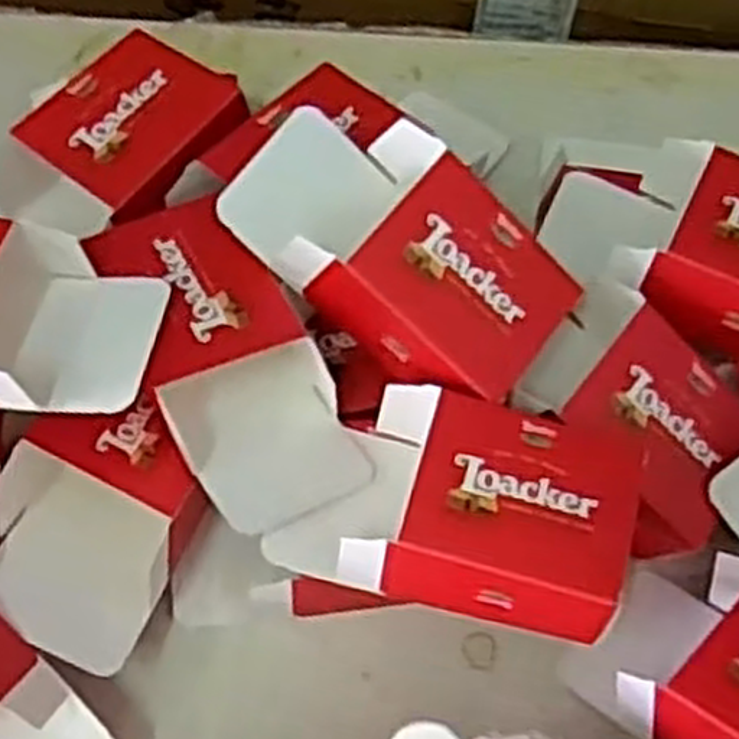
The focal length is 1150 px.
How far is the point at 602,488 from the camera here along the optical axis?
51.9 cm

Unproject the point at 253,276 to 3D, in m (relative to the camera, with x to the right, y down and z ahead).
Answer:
(-0.057, -0.045, 0.560)

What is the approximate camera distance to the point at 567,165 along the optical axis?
0.682 metres

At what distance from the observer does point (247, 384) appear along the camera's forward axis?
57.4 cm

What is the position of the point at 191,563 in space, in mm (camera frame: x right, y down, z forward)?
(-93, 101, 591)

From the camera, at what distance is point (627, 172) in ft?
2.182

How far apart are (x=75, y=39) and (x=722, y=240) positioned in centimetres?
44.8

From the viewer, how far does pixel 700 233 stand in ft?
1.940

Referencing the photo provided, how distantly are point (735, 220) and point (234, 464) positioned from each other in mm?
282

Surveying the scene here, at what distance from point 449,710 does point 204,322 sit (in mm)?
228

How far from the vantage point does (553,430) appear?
1.758 feet

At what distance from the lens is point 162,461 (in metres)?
0.546

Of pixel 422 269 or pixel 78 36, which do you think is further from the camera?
pixel 78 36

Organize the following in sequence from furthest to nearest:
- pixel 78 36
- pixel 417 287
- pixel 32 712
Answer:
1. pixel 78 36
2. pixel 417 287
3. pixel 32 712

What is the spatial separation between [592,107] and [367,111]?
0.216 metres

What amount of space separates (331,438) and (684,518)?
0.179 meters

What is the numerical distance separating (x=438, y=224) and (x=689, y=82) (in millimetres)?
317

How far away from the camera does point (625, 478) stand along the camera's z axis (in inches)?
20.67

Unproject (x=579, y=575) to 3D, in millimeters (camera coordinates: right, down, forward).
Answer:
(92, 91, 507)

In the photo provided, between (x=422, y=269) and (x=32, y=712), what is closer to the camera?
(x=32, y=712)

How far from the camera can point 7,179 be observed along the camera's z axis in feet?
2.057

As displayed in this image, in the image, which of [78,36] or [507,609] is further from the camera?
[78,36]

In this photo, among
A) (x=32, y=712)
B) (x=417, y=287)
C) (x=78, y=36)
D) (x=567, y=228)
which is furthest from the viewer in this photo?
(x=78, y=36)
